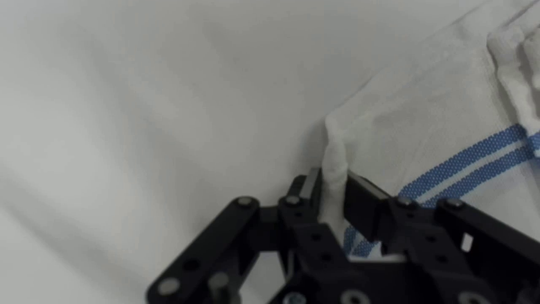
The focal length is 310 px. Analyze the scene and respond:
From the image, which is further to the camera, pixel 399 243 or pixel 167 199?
pixel 167 199

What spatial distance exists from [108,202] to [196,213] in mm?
50

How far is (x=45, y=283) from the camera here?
7.31 inches

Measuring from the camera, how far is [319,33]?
0.524ft

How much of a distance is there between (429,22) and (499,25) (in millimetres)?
36

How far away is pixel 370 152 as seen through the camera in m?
0.17

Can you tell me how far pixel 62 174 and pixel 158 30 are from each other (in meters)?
0.10

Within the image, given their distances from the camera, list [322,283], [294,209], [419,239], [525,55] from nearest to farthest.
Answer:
1. [322,283]
2. [419,239]
3. [294,209]
4. [525,55]

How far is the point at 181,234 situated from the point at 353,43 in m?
0.14

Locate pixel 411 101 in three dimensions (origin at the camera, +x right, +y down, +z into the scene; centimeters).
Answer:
(7.6, -2.8, 16.8)

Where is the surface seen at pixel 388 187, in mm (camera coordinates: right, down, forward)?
(66, 19, 173)

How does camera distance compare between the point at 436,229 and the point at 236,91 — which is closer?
the point at 436,229

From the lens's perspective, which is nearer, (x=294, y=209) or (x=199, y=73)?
(x=294, y=209)

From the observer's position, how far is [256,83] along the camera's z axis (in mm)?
164

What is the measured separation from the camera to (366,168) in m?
0.17

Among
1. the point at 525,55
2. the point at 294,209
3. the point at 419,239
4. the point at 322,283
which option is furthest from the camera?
the point at 525,55

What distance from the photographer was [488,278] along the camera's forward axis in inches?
4.50

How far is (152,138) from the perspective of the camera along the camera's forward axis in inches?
6.63

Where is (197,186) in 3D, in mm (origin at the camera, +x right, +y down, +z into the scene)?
(-42, 19, 176)

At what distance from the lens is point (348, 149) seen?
171 millimetres

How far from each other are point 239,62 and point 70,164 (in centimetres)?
10.8

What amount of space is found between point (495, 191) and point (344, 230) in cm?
8.8

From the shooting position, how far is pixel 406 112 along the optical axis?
0.17 metres
